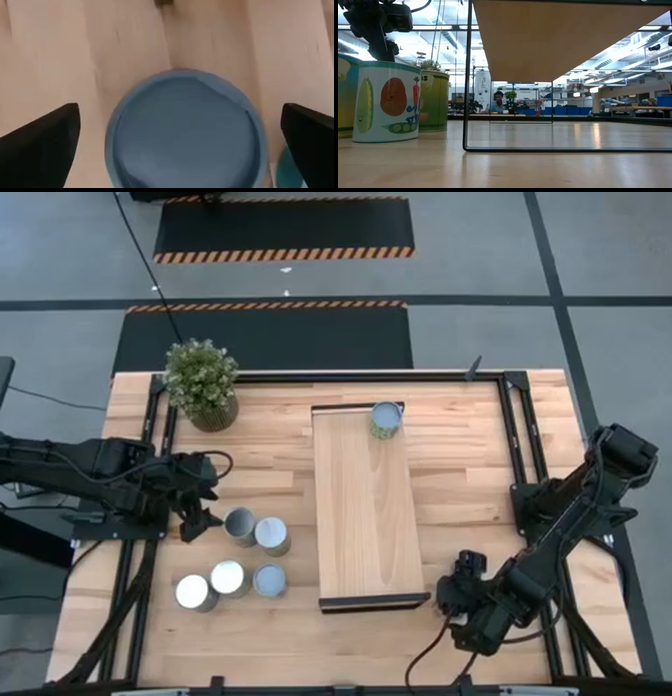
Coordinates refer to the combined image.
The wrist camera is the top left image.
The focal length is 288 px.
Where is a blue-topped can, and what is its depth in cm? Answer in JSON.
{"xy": [185, 146], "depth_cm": 12.0}
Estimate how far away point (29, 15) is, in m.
0.171
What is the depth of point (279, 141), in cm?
16.3
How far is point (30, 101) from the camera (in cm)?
17.1
